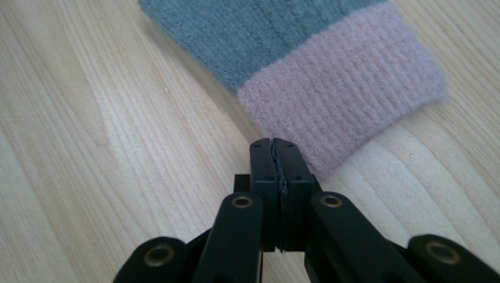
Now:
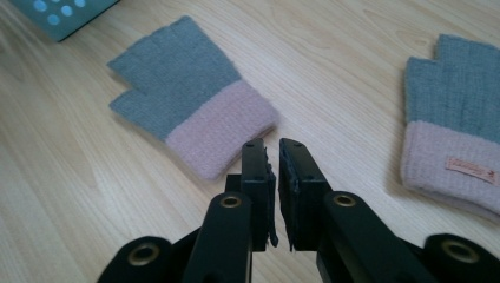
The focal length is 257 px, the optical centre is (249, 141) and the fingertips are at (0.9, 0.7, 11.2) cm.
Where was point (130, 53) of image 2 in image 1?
out of view
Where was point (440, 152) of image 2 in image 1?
out of view
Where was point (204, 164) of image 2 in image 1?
[308, 152]
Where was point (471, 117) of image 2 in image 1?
out of view
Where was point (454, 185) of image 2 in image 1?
out of view
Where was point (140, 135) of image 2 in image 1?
[187, 67]
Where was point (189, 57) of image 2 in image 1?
out of view
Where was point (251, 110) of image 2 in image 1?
[406, 66]
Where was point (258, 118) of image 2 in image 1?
[417, 86]
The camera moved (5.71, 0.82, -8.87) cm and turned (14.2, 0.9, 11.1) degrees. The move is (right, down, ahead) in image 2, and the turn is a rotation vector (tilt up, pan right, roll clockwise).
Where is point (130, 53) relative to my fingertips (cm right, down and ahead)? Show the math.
Same point in image 1: out of view, so can't triangulate
Depth by eye ≈ 23.9 cm
Right of the camera = (x - centre x) · depth / focal length = (130 - 249) · 23.9 / 257 = -11.1 cm
Down from the camera = (y - centre y) · depth / focal length = (53 - 141) · 23.9 / 257 = -8.2 cm
From the fingertips = (right, down, depth) - fingertips = (-11.1, -8.2, 23.9) - (0.9, 0.7, 11.2) = (-12.0, -8.9, 12.7) cm
Between the fingers? no
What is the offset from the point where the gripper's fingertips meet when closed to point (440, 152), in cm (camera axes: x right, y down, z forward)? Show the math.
Same point in image 1: out of view, so can't triangulate
Depth by eye ≈ 18.1 cm
Right of the camera ≈ 13.6 cm
Down from the camera ≈ 0.8 cm
From the fingertips = (right, down, depth) - fingertips = (13.6, 0.8, 18.1) - (0.9, 0.7, 11.2) = (12.7, 0.1, 6.9) cm
Between the fingers? no
